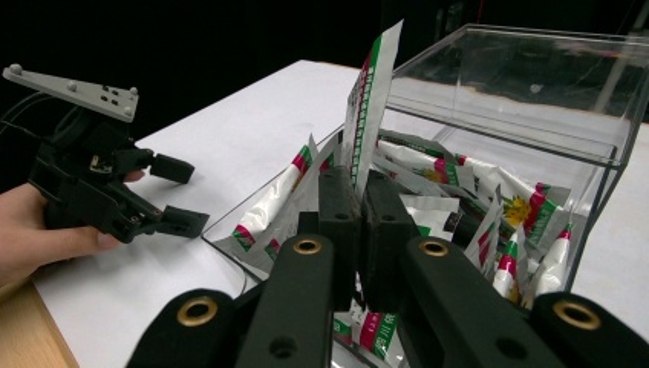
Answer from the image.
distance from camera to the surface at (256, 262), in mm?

approx. 160 millimetres

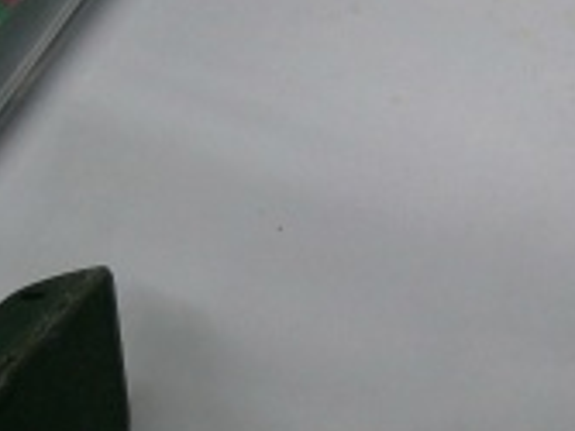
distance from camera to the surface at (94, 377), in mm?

approx. 84 millimetres

